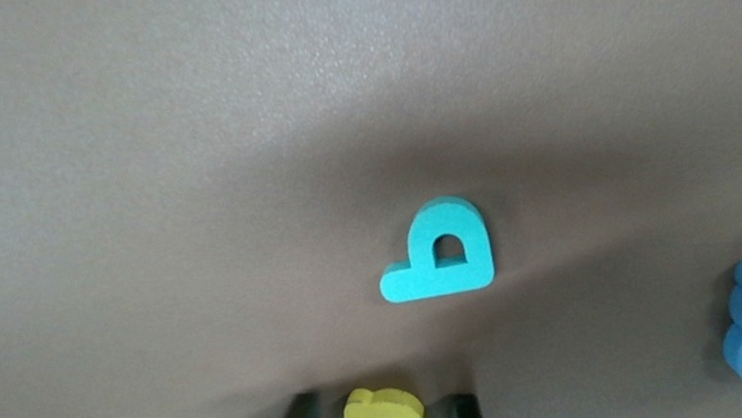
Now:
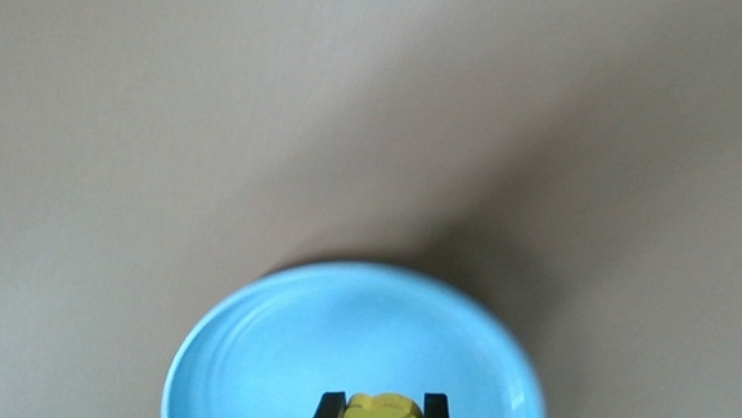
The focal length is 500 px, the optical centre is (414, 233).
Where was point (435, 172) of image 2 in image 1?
out of view
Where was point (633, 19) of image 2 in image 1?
[178, 209]
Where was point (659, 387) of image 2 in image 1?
out of view
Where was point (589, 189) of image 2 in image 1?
out of view
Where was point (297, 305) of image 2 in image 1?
out of view
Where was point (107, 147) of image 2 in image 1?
out of view
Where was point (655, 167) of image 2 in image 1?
[206, 417]
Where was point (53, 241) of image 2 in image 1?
out of view
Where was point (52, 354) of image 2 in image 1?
out of view
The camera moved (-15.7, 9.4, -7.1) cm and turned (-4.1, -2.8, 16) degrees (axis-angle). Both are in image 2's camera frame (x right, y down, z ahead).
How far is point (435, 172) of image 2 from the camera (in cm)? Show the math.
Same point in image 1: out of view, so can't triangulate
Depth ≈ 23.9 cm
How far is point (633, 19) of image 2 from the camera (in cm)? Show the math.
Same point in image 1: (178, 209)
Lens distortion: small
Corrected for the turn = (178, 209) rotated by (4.1, 2.8, -16) degrees = (204, 236)
Parallax in x = 204 - 633 = -429 px
Pixels from centre = 204 - 414 = -210 px
Depth = (focal length × move right - pixels from centre × move ahead) / parallax = (500 × (-15.7) - (-210) × (-7.1)) / (-429) = (-7850 - 1491) / (-429) = -9341 / (-429) = 21.8 cm
